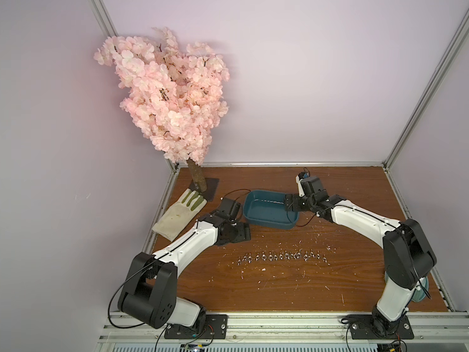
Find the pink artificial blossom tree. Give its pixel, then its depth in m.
(177, 99), 0.730 m
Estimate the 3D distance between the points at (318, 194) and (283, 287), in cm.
38.1
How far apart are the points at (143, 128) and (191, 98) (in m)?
0.182
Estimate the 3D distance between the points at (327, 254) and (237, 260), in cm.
36.3
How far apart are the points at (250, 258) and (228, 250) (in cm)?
10.1
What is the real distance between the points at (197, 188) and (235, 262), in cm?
40.9
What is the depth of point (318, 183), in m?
0.716
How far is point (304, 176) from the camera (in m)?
0.834
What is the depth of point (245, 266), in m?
0.884
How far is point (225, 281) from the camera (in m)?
0.853
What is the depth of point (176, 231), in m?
0.979
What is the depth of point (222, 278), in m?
0.859
